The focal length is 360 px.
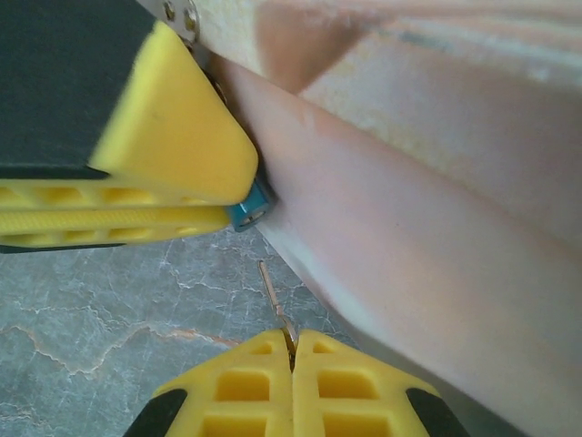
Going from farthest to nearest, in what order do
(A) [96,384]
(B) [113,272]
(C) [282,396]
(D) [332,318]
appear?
1. (B) [113,272]
2. (A) [96,384]
3. (D) [332,318]
4. (C) [282,396]

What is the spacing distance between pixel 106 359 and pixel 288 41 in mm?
230

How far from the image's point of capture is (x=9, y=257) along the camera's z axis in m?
0.302

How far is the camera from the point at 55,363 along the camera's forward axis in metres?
0.231

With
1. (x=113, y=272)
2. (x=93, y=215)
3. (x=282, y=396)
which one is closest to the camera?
(x=282, y=396)

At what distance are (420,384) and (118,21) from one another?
9.1 centimetres

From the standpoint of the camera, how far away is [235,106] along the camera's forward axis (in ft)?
0.311

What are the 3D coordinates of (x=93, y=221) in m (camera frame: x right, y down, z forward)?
(-0.050, 0.002, 0.088)

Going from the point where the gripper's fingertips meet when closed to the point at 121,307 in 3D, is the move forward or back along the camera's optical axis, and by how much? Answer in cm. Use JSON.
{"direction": "forward", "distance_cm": 14.2}

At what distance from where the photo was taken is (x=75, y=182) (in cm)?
6.4

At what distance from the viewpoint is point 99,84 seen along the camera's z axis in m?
0.065

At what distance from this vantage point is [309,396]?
6.2 centimetres

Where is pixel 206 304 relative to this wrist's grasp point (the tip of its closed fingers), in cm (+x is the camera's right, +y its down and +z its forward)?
(-5.3, 1.8, 12.1)

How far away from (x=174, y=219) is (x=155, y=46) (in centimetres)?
4.4

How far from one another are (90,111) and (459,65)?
0.195 ft

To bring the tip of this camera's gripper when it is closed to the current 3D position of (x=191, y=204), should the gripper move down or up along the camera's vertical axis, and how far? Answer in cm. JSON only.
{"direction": "up", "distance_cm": 3.8}

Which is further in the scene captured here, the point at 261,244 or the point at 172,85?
the point at 261,244

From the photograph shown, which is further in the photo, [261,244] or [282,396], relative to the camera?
[261,244]

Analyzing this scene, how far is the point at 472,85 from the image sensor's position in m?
0.035

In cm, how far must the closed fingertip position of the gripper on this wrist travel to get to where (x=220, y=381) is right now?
2.8

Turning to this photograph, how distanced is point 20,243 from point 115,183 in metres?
0.048

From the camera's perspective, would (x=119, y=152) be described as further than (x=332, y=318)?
No

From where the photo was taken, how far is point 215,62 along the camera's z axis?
0.307 ft

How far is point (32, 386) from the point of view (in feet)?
0.747

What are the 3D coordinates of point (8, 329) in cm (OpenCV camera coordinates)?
(-21.2, 8.4, 26.1)

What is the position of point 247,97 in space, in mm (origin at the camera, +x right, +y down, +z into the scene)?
(-11, -29, 87)

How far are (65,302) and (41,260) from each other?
57 mm
